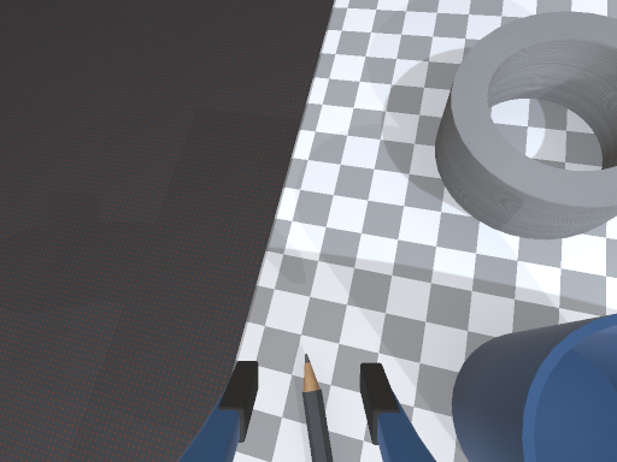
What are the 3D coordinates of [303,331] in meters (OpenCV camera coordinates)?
(-0.003, 0.056, 0.211)

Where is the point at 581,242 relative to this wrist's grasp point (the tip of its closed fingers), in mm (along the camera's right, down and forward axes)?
(148, -54, 49)

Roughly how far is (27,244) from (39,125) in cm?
39.7

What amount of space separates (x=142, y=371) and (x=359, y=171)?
0.858 m

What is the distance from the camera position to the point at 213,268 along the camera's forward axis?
0.946 m

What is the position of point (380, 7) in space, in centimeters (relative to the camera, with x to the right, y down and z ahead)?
(5.3, -16.4, 27.8)

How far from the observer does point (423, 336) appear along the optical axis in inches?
7.93

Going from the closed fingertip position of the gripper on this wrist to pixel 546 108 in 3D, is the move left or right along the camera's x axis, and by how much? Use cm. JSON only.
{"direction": "right", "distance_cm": 14.6}

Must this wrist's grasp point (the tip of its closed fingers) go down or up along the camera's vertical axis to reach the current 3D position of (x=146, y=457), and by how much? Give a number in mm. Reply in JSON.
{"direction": "down", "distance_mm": 436}

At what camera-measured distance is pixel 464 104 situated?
188mm

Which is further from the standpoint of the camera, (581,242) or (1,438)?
(1,438)

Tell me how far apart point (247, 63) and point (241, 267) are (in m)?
0.634

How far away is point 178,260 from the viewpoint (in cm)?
96.7

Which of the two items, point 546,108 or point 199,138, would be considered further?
point 199,138

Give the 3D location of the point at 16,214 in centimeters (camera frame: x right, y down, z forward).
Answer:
(-83.8, -4.7, 108.6)

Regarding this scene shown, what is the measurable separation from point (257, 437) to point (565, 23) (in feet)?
0.877

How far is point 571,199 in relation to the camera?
16.6 centimetres

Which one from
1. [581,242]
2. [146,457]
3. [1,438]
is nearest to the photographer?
[581,242]

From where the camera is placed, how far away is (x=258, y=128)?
3.487 feet

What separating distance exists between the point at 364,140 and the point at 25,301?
1.105 meters

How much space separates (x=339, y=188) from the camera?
236mm

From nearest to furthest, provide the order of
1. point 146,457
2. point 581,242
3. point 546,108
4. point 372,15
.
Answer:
point 581,242
point 546,108
point 372,15
point 146,457

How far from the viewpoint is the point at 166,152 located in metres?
1.081

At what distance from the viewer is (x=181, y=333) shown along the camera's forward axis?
90.5 centimetres

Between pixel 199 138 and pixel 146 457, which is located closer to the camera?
pixel 146 457

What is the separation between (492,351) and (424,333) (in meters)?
0.042

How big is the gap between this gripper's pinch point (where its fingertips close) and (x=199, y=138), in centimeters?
102.7
